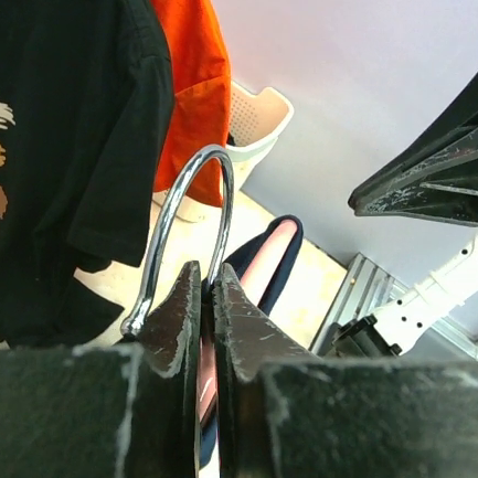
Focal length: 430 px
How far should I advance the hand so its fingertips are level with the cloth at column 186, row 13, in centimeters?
Approximately 30.9 centimeters.

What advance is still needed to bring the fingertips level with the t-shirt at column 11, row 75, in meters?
The t-shirt at column 11, row 75: 0.239 meters.

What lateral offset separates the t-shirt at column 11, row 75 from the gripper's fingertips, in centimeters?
I'd say 16.7 centimeters to the left.

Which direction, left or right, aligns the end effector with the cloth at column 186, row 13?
Easy: left.

